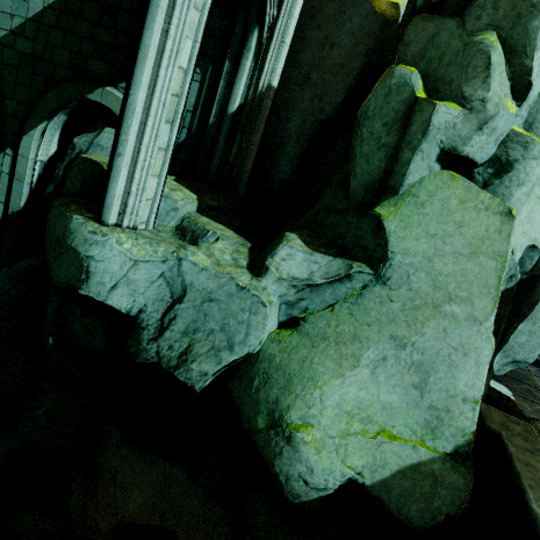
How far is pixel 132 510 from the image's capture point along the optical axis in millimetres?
7922

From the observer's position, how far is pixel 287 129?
26.7ft

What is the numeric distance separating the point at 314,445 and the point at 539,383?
8.51 meters

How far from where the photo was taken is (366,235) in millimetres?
5449

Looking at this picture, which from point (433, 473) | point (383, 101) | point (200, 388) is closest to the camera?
point (433, 473)

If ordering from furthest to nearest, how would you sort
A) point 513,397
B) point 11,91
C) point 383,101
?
1. point 11,91
2. point 513,397
3. point 383,101

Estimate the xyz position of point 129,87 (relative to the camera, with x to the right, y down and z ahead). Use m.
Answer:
(-2.00, -2.63, 5.24)

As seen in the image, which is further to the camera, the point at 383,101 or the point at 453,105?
the point at 383,101

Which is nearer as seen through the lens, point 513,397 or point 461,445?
point 461,445

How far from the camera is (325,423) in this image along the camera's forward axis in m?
4.91

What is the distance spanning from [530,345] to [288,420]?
681 cm

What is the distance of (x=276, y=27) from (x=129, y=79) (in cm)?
356

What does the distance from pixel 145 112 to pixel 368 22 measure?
538cm

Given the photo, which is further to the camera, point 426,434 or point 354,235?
point 354,235

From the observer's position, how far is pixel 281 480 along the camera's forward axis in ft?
16.5

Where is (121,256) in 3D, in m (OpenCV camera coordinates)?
(-2.11, -0.23, 5.52)

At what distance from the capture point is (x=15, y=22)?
9206mm

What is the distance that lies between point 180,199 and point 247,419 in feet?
13.5

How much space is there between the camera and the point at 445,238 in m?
4.89

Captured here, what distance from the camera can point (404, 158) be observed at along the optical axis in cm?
510

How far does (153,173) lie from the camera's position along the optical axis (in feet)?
19.3

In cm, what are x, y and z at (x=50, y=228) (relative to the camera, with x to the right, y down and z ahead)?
(-375, -76, 665)

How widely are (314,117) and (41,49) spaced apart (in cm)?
712
